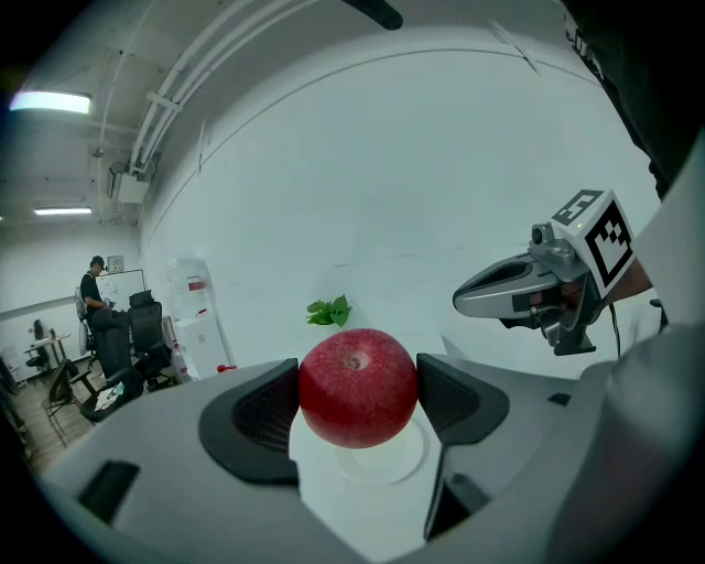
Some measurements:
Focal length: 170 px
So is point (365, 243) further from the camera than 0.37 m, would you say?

Yes

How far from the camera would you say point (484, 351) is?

54.0 cm

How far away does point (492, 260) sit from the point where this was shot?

50.5 cm

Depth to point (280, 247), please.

79.8 cm

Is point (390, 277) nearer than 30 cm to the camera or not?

No

